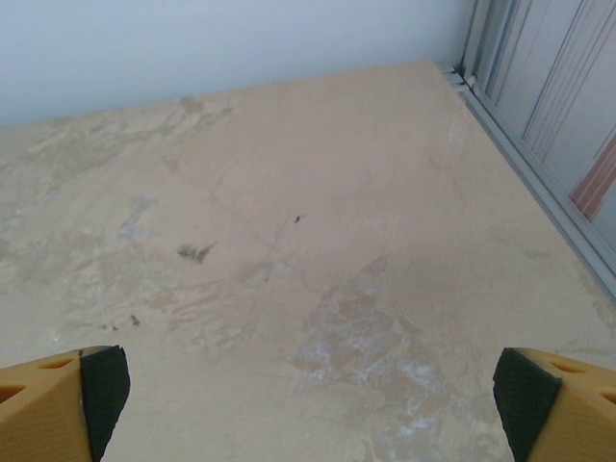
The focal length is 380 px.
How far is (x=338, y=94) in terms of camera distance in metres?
0.484

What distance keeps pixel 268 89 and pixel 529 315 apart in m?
0.400

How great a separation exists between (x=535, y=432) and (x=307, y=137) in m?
0.387

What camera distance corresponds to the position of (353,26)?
531 millimetres

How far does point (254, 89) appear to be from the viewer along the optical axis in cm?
50.7

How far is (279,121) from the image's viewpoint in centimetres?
45.7

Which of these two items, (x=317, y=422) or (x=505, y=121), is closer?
(x=317, y=422)

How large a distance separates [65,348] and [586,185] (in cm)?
49.2

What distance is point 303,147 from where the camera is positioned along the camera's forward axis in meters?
0.422

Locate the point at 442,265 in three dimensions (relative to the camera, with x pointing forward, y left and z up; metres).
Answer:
(0.312, -0.113, -0.030)

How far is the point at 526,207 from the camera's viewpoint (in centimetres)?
34.2

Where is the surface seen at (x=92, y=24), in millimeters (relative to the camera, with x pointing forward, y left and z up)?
(477, 270, 259)

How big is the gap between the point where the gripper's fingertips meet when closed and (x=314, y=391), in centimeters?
18.1

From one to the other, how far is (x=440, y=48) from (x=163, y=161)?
17.47 inches

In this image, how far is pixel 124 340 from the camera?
29.4 centimetres

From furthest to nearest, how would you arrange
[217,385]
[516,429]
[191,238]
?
[191,238]
[217,385]
[516,429]

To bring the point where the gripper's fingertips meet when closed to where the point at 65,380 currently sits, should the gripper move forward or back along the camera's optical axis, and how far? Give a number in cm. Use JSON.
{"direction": "back", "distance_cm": 2.0}

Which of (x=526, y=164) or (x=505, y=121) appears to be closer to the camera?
(x=526, y=164)

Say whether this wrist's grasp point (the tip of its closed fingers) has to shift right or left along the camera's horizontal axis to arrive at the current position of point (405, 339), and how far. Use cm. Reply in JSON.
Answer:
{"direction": "right", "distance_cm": 7.2}

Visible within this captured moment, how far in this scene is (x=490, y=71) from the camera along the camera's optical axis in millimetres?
505

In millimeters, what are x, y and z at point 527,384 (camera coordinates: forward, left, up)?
(81, -48, -33)

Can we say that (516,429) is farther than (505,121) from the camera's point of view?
No

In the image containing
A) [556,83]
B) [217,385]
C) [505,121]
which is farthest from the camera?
[505,121]

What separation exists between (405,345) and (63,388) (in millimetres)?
239

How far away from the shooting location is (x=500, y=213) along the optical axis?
0.340 meters

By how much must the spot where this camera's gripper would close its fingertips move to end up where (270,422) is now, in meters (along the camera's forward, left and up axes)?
(0.154, 0.024, -0.093)

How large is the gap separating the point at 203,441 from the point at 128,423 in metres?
0.055
